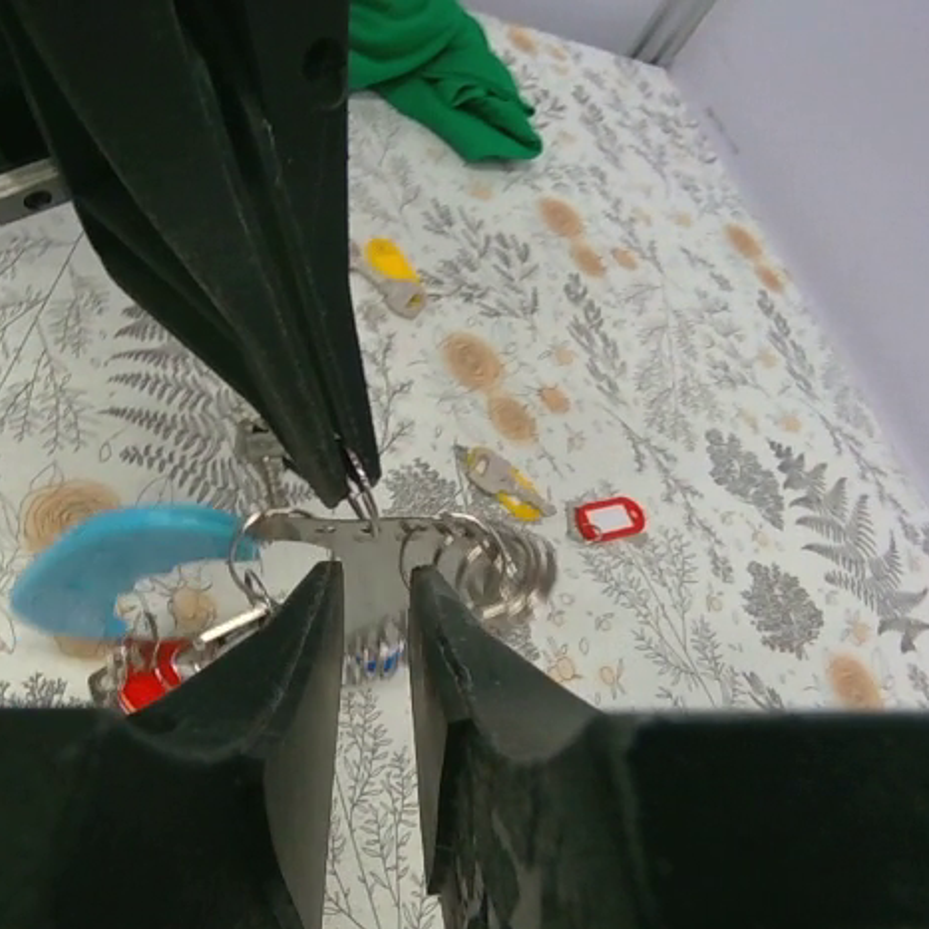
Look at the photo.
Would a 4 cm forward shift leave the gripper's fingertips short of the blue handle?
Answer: no
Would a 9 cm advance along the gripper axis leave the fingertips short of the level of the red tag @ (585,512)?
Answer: yes
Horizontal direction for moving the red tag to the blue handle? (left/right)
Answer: left
